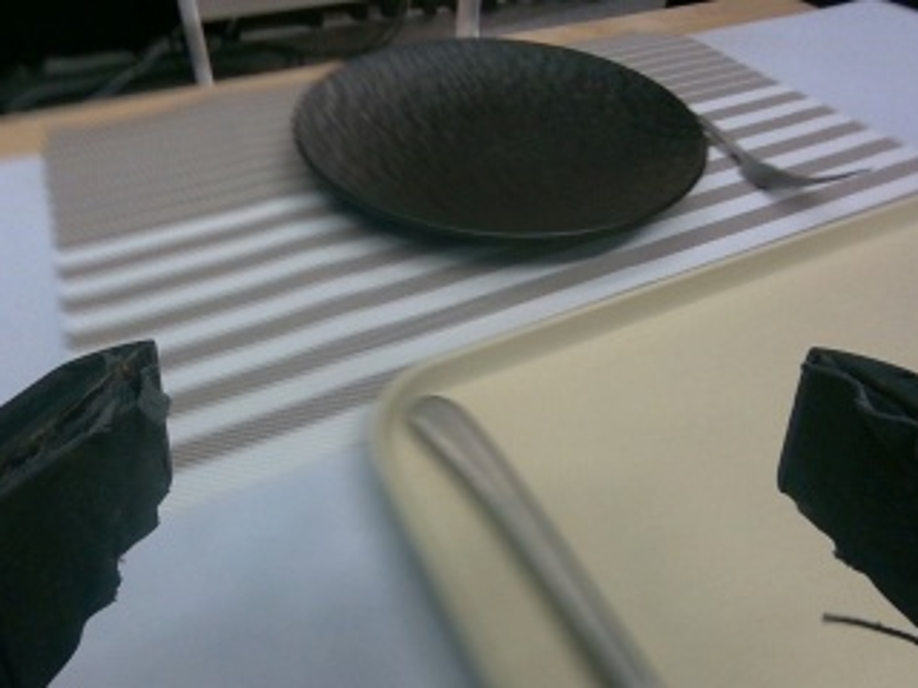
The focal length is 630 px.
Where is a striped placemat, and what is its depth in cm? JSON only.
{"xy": [291, 305], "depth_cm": 25.3}
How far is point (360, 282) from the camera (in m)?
0.26
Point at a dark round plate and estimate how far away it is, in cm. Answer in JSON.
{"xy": [497, 139], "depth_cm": 33.5}
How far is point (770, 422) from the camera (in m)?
0.21
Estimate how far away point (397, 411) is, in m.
0.20
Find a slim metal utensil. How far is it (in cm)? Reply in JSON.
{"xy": [448, 428], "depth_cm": 20.4}
